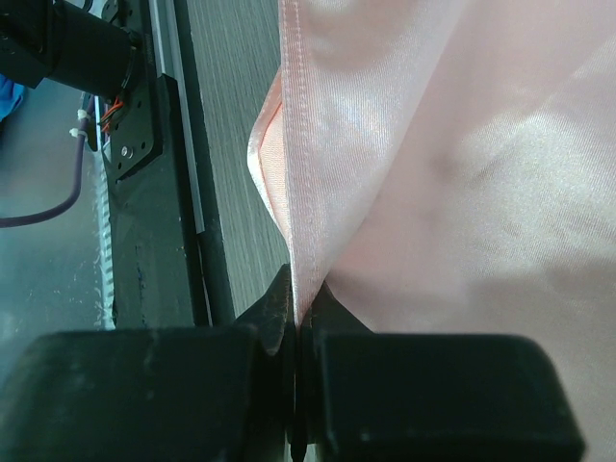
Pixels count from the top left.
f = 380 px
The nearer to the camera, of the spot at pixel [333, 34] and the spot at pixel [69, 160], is the spot at pixel [333, 34].
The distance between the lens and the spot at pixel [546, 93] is 14 cm.
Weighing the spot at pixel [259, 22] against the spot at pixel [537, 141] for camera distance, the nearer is the spot at pixel [537, 141].
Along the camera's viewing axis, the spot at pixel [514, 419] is 3 cm out.
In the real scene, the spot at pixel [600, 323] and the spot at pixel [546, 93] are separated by 9 cm, point to point.
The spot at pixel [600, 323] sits 13 cm from the camera.
